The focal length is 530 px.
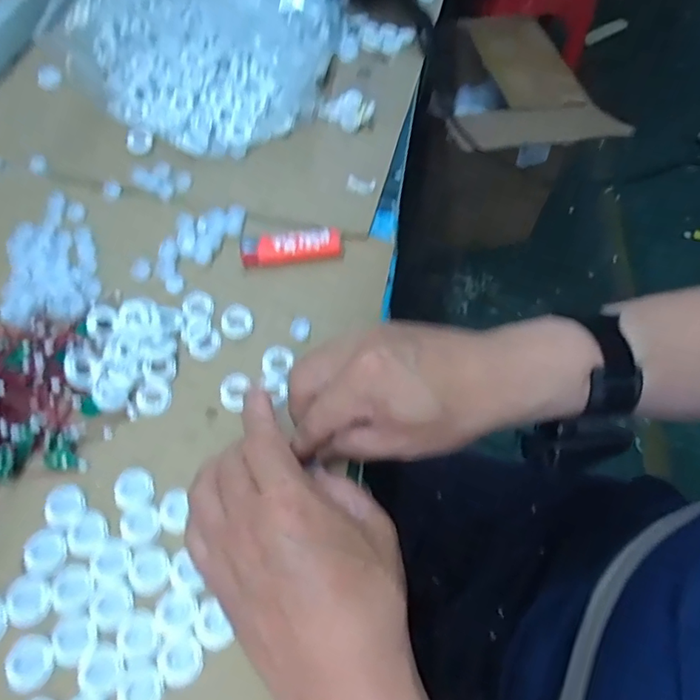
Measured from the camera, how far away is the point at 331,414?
0.304 metres

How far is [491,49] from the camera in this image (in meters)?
1.164

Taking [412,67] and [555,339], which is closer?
[555,339]

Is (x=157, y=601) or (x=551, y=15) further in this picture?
(x=551, y=15)

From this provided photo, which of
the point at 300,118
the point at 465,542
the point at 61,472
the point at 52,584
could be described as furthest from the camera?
the point at 300,118

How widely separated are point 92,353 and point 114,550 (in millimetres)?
138

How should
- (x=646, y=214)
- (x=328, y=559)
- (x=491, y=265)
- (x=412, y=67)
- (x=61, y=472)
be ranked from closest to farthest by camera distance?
(x=328, y=559) → (x=61, y=472) → (x=412, y=67) → (x=491, y=265) → (x=646, y=214)

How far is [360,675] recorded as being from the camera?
23.7 centimetres

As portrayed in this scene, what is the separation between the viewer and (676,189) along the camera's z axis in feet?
5.337

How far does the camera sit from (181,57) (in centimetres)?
53.5

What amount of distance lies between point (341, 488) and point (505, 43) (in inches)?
46.61

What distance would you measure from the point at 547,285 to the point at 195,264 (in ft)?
3.885

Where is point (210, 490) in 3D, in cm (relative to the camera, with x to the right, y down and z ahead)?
(-7.8, 7.9, 29.5)

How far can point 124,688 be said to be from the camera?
0.884ft

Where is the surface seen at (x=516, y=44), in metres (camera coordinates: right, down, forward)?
(0.359, -0.656, 1.168)

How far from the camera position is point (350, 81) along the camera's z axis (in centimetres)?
58.8

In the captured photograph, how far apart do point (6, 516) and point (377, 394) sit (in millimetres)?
240

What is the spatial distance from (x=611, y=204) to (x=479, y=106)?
551 millimetres

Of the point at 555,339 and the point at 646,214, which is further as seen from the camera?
the point at 646,214

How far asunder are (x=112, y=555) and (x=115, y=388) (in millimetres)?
107

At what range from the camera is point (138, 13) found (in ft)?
1.943

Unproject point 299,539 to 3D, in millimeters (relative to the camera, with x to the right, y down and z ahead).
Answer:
(-24, 91, 251)

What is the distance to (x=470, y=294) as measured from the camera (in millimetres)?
1322
